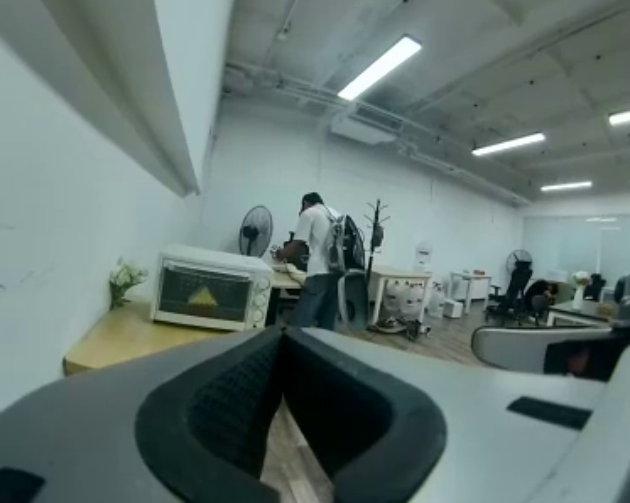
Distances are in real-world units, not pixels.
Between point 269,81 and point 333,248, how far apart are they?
2.512 meters

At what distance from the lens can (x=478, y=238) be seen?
5.592 m

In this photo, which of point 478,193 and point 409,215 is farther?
point 478,193

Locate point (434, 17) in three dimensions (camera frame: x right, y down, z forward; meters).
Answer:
(1.271, -2.174, 1.767)

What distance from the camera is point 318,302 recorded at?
1967 millimetres

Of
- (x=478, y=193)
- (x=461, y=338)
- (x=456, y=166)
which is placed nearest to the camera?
(x=461, y=338)

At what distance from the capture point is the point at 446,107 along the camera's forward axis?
363.6 centimetres

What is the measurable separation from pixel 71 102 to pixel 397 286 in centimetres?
464.0

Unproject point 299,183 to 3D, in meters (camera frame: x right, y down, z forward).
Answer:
(-0.223, -1.060, 3.852)

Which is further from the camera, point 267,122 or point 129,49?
point 267,122

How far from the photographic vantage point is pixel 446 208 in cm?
510.1

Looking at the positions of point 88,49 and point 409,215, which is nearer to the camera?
point 88,49

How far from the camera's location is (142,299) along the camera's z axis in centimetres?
96.2

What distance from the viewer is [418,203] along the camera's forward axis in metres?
4.795

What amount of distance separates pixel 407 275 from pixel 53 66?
3833 mm

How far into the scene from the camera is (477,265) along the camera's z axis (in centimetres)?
561.5

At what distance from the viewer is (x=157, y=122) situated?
73.3 cm

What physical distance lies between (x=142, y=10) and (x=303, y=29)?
2.600 m

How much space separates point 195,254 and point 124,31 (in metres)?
0.770

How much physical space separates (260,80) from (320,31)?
3.624ft

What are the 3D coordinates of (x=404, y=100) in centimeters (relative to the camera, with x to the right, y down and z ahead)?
(145.3, -226.2, 344.9)

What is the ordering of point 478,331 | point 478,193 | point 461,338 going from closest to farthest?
point 478,331 → point 461,338 → point 478,193

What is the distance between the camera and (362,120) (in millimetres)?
3394
